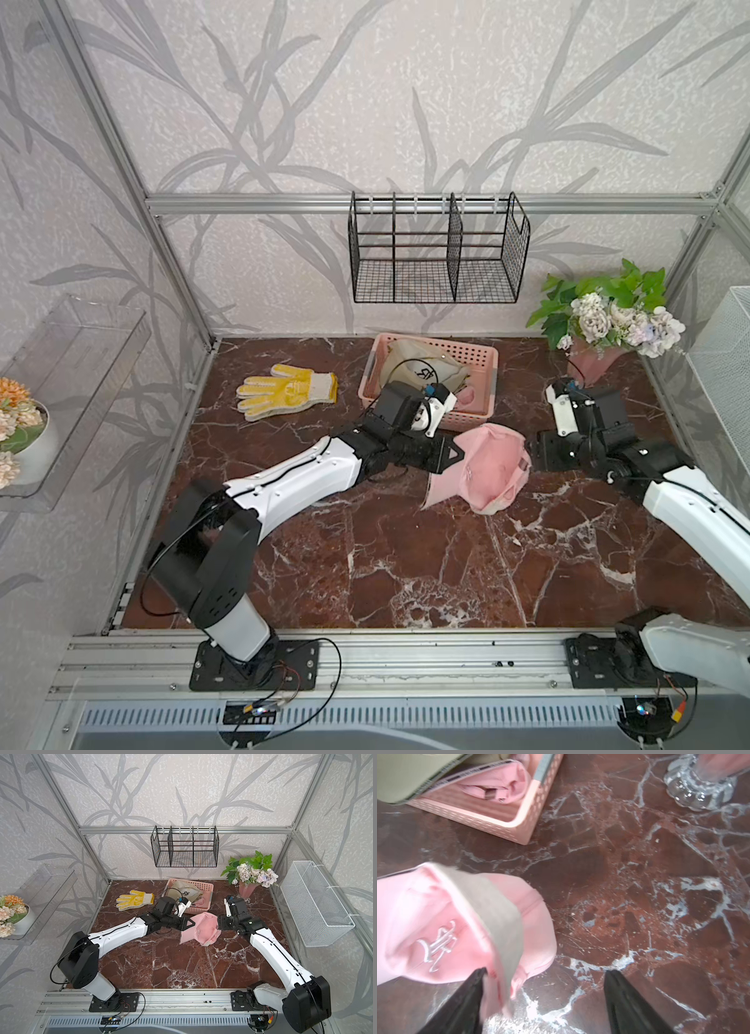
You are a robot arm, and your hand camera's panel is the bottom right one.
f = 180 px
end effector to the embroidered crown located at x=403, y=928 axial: 4.5 cm
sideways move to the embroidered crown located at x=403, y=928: 11.0 cm left
